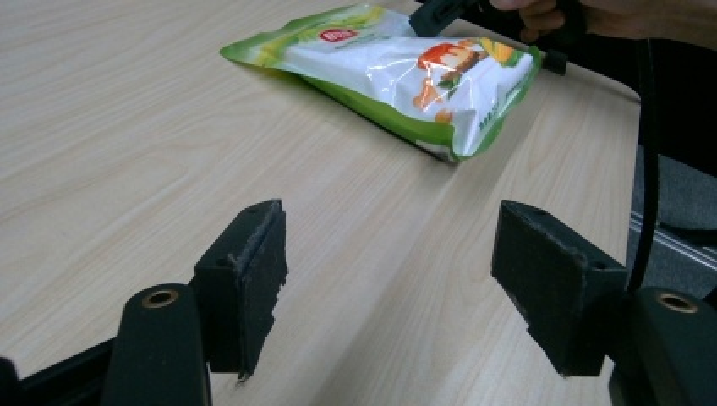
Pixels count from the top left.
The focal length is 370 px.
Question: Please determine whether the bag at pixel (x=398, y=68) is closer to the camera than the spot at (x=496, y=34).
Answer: Yes

